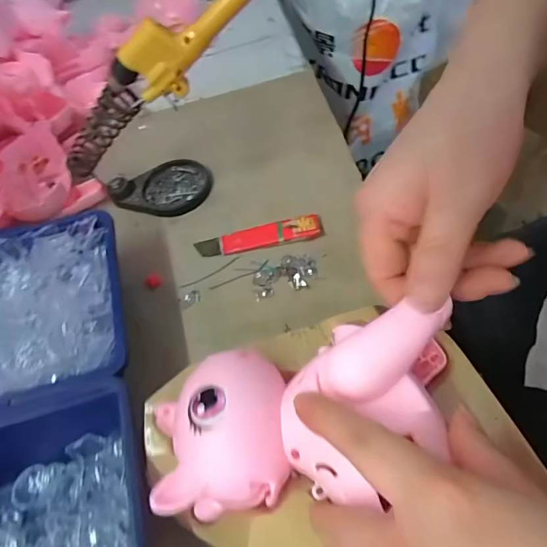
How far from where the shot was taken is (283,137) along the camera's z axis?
1.376ft

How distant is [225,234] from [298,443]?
21.7cm

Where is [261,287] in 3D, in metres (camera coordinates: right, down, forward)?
(-0.010, 0.011, 0.331)

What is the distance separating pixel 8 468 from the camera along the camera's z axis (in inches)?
11.01

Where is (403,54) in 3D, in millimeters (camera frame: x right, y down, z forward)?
(228, -386, 745)

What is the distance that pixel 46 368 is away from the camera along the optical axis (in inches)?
10.41

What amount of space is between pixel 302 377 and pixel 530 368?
0.655 feet

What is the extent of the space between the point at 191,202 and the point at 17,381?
0.668 ft

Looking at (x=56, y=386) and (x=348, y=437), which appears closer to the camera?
(x=348, y=437)

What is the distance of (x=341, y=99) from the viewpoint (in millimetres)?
751

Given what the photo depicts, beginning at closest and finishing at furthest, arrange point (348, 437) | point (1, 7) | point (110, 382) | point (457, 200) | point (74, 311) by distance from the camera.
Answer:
point (348, 437) < point (457, 200) < point (110, 382) < point (74, 311) < point (1, 7)

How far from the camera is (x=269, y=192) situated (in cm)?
39.4

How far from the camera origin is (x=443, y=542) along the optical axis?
111 millimetres

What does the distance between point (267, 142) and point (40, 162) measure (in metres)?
0.238

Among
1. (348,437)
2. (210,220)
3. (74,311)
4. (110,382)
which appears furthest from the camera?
(210,220)

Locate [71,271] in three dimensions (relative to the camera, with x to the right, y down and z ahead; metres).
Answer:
(-0.145, -0.001, 0.303)

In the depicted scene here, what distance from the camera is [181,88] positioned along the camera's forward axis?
1.069ft

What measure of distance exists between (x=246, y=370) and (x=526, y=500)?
0.411ft

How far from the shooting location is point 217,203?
392 mm

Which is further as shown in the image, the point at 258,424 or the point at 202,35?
the point at 202,35

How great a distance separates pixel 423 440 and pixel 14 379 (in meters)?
0.242

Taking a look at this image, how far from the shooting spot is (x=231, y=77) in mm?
547

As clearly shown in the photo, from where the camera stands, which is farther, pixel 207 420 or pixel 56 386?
pixel 56 386
